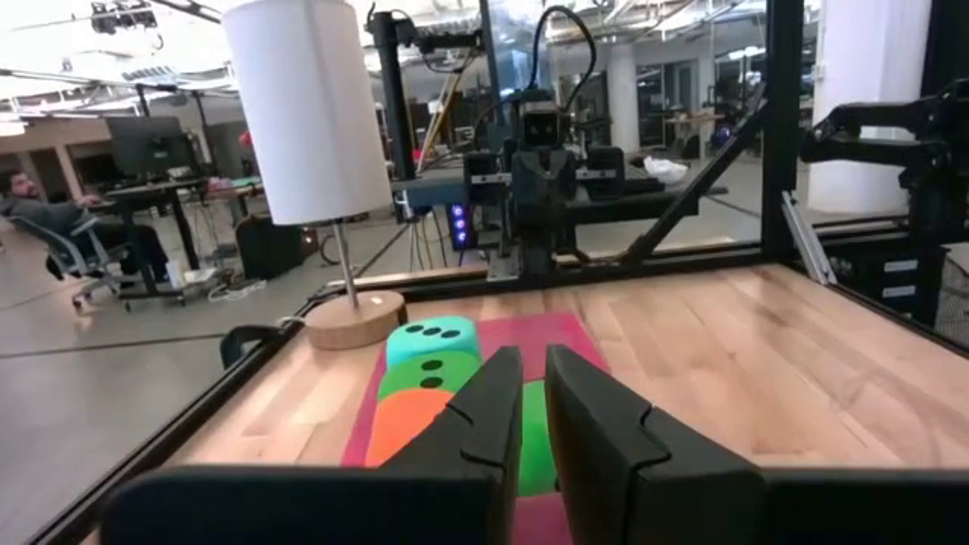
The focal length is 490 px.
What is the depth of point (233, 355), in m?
0.649
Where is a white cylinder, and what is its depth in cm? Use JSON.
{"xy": [294, 37], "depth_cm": 52.8}
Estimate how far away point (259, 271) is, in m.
4.347
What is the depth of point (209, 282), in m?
4.257
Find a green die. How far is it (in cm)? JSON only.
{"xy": [439, 370], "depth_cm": 33.7}
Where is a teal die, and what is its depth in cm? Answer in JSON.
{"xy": [445, 333], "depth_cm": 41.4}
